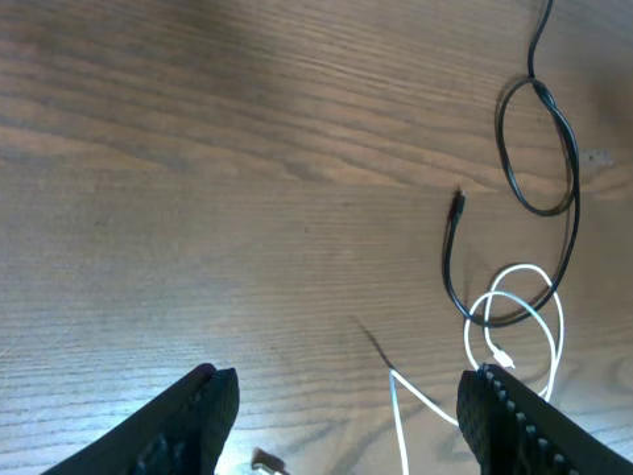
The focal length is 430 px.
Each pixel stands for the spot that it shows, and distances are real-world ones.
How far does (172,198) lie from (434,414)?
269 mm

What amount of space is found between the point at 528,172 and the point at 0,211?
0.417 m

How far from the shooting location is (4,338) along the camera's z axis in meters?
0.246

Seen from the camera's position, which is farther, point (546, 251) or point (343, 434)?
point (546, 251)

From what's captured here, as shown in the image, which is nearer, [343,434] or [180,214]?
[180,214]

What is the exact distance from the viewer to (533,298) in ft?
1.327

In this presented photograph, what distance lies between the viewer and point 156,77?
28.1cm

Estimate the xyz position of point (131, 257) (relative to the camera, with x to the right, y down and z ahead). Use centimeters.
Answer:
(-11.3, 1.3, 27.2)

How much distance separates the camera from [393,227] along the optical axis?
34.5 centimetres

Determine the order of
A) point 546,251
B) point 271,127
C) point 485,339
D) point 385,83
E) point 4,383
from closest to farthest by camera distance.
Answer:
point 4,383 < point 271,127 < point 385,83 < point 485,339 < point 546,251

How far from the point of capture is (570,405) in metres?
0.420

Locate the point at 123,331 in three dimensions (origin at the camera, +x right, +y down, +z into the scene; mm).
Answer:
(-116, 57, 268)

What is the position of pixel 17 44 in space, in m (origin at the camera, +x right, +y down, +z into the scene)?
(-0.168, -0.109, 0.254)

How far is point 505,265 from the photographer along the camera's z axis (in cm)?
39.1

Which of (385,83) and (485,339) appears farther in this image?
(485,339)

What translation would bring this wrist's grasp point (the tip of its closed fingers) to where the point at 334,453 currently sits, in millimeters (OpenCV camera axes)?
(7, 127, 223)

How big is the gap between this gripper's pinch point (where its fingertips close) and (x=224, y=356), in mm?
212

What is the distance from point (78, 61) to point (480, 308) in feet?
1.161

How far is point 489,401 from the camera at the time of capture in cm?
8.2

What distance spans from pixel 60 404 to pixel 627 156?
23.14 inches

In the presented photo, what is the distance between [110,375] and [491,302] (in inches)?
12.13

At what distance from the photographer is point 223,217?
294 mm

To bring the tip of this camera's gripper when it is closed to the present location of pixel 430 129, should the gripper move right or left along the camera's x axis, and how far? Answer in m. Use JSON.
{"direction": "right", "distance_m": 0.092}

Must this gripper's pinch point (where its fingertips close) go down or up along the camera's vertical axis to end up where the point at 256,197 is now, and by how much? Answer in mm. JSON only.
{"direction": "up", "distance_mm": 62}

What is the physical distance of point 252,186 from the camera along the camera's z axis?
0.991ft

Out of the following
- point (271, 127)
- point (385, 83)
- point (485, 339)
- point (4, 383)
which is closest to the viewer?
point (4, 383)

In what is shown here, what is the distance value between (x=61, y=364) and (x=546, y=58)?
49.4 cm
